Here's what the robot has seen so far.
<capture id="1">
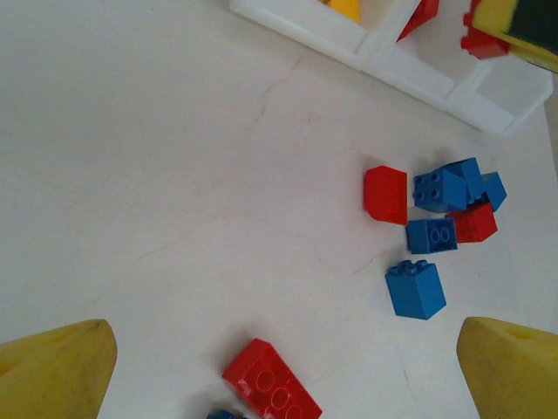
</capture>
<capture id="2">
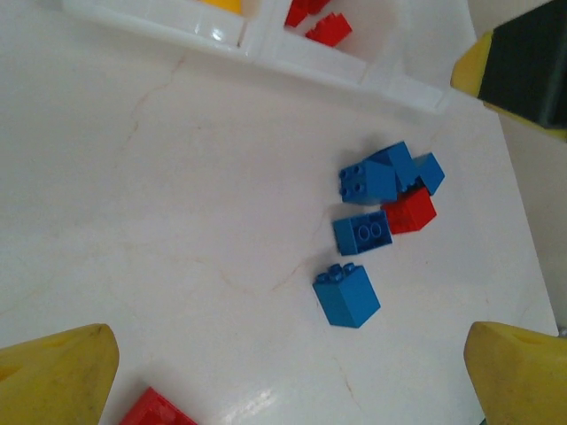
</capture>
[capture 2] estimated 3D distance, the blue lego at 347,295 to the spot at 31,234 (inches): 8
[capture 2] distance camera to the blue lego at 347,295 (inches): 10
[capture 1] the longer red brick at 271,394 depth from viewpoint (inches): 8
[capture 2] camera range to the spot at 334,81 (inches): 12
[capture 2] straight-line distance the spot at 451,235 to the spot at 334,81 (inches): 9
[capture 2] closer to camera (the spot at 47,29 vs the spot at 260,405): spot at 47,29
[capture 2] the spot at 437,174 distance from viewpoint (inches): 14
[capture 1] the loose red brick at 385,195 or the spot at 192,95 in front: spot at 192,95
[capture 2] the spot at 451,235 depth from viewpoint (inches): 16
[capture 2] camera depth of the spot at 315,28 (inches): 12
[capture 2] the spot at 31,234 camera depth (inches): 7
